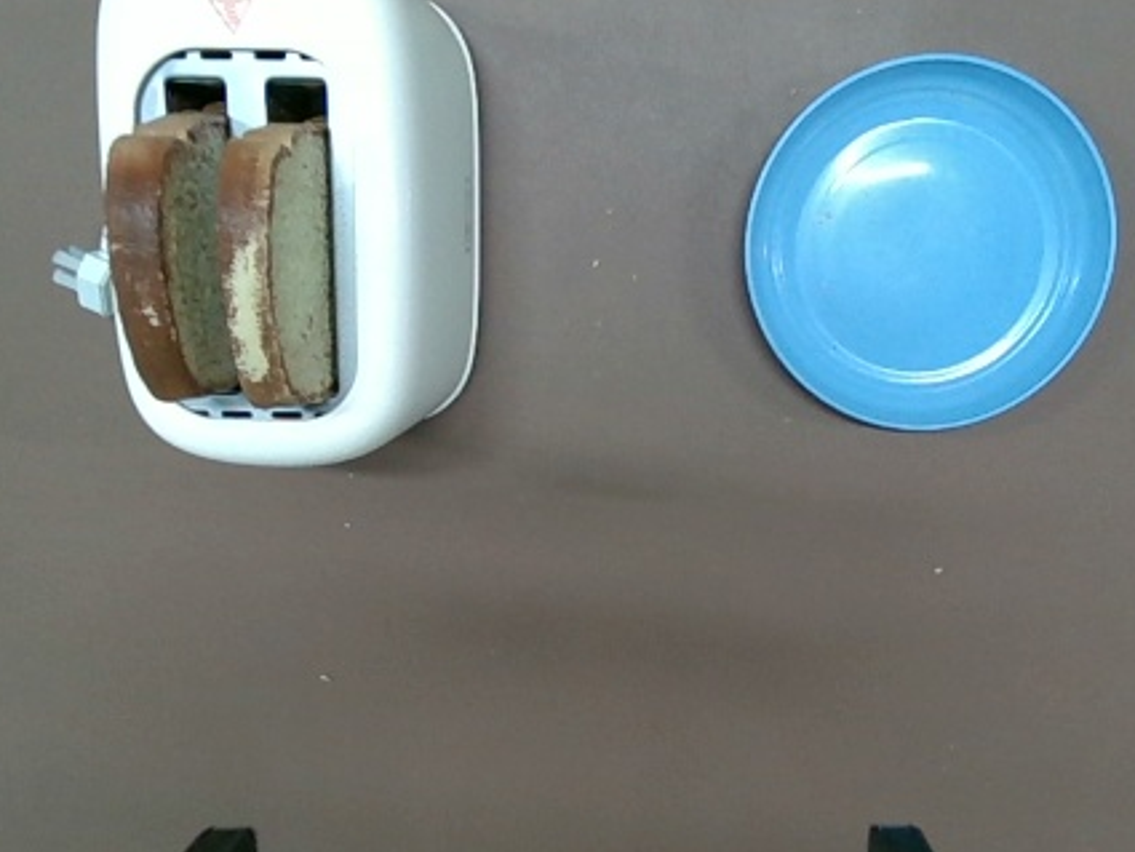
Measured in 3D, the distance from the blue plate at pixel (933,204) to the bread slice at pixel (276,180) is 35.4 cm.
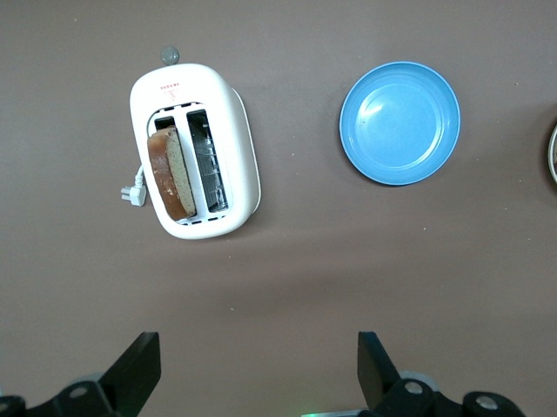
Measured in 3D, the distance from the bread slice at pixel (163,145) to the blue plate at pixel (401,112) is 39.7 cm.
